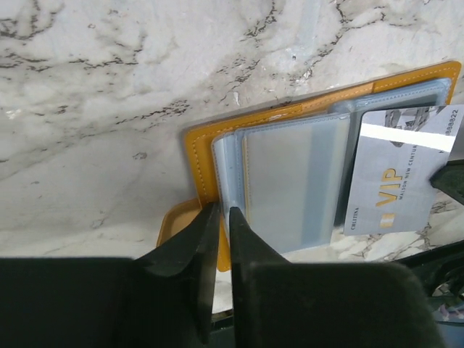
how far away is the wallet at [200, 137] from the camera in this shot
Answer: Around 13.0 cm
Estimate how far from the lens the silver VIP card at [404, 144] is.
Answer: Around 15.5 cm
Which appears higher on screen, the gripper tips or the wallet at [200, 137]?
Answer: The wallet at [200, 137]
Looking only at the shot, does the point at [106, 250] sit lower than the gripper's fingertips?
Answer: Yes
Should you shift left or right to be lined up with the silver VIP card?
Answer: Right
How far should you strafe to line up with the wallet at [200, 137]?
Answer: Left by 0.9 cm
